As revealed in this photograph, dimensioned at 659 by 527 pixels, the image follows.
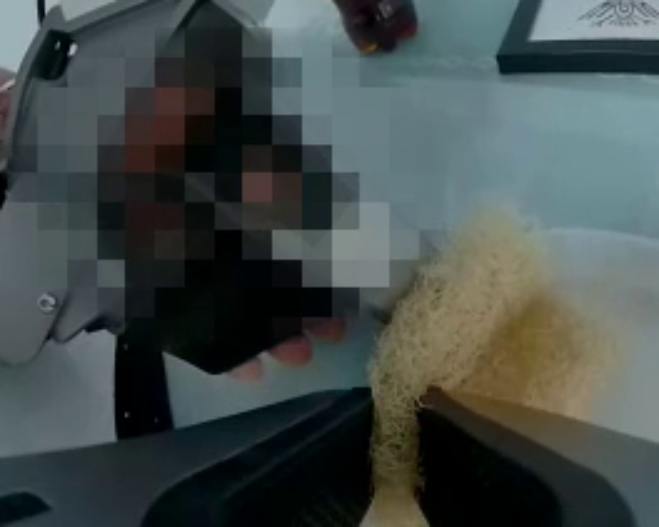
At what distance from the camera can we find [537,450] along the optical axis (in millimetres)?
66

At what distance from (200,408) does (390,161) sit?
169 millimetres

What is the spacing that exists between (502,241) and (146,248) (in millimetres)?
102

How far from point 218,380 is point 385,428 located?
4.52 inches

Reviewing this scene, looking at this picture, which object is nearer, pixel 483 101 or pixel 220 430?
pixel 220 430

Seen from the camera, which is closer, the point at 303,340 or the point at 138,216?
the point at 138,216

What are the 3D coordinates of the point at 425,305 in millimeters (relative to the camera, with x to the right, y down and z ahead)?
(29, 13, 114)

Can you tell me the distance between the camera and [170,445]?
0.256 feet

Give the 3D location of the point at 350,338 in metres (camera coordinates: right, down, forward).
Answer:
(0.009, 0.033, 0.166)

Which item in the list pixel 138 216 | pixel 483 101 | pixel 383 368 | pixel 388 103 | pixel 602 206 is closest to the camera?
pixel 138 216

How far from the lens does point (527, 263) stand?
11.3 cm

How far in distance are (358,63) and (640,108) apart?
8.88 inches

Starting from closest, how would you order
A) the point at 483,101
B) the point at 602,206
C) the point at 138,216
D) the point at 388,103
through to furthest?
the point at 138,216 → the point at 602,206 → the point at 483,101 → the point at 388,103

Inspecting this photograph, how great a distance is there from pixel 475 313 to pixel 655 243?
0.226 feet

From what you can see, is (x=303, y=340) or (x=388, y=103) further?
(x=388, y=103)

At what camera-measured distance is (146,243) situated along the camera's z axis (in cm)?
8.6

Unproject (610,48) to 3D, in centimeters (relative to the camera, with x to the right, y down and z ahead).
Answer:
(15.2, -11.6, 15.0)

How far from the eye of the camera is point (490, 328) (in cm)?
11.2

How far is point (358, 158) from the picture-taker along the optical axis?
22.7 cm

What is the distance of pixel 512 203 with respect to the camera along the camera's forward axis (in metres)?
0.156

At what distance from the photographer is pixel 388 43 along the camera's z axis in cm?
27.3

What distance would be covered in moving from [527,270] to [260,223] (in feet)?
0.279

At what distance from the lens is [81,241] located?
82 millimetres
